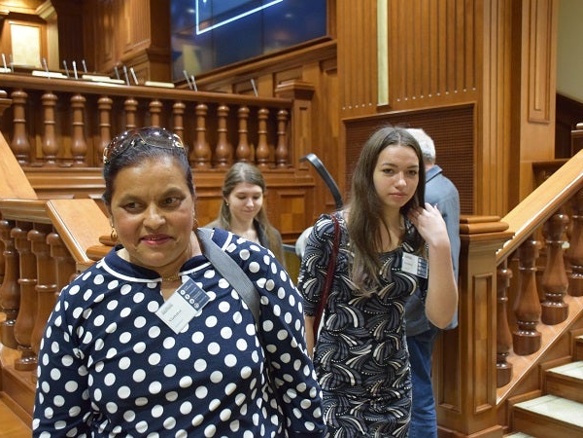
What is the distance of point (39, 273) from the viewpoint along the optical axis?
260cm

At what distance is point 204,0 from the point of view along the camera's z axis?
7329 mm

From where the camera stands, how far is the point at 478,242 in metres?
2.54

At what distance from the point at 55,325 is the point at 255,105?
14.0 feet

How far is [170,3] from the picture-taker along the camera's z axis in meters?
8.24

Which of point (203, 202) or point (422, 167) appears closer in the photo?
point (422, 167)

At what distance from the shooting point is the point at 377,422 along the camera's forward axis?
1.78 metres

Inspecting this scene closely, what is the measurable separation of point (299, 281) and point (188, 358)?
78 centimetres

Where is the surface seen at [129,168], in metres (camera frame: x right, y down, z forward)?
(-0.29, -0.09, 1.14)

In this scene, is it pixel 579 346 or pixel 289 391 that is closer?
pixel 289 391

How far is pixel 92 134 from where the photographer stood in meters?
4.64

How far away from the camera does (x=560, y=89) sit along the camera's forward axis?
5237 millimetres

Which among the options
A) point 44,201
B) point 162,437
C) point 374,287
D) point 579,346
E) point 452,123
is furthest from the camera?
point 452,123

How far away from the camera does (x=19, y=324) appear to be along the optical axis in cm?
275

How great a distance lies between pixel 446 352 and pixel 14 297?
6.42 feet

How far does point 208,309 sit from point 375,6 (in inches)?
162

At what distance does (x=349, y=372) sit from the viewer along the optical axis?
70.4 inches

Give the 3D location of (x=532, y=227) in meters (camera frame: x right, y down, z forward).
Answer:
(1.12, 0.04, 2.94)

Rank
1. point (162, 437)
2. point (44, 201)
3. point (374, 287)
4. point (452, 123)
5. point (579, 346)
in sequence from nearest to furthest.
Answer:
point (162, 437)
point (374, 287)
point (44, 201)
point (579, 346)
point (452, 123)

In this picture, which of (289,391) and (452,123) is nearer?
(289,391)

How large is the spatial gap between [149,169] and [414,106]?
3.67m

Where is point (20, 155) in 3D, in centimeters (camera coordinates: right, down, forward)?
(-180, -42, 420)

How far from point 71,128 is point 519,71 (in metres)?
3.13
